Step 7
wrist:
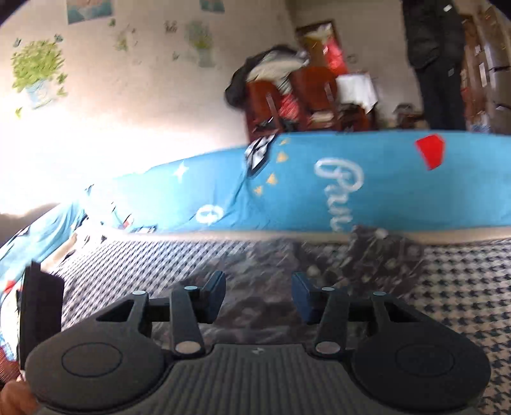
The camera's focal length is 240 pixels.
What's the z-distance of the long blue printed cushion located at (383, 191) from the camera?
Roughly 0.352 meters from the viewpoint.
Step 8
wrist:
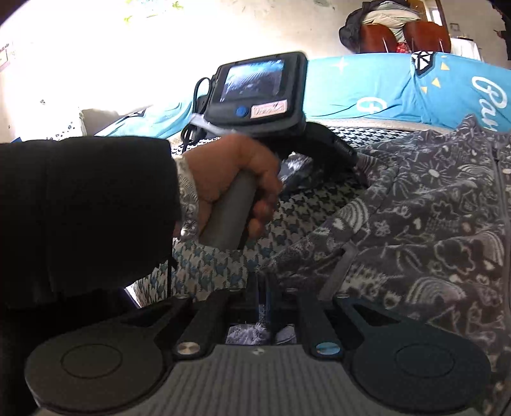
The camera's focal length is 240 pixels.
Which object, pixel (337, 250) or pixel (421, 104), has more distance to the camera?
Probably pixel (421, 104).
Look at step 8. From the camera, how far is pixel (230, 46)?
I'd estimate 1.021 meters.
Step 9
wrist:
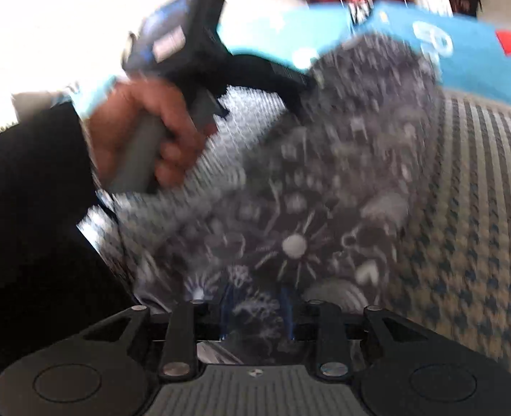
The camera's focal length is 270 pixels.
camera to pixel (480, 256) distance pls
0.139 meters, roughly.
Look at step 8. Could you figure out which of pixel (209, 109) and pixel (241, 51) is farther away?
Farther: pixel (241, 51)
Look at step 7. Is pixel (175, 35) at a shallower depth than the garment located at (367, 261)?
Nope
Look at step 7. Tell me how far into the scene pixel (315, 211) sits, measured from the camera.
The depth is 0.410 meters.
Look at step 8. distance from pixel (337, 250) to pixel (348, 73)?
0.484 meters
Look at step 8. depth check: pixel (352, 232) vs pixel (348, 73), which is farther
The farther one is pixel (348, 73).
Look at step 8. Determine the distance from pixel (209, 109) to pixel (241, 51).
About 1.216 meters.
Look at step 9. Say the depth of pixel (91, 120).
0.149 meters, roughly.
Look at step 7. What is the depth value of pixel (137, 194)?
Estimated at 0.609 meters.
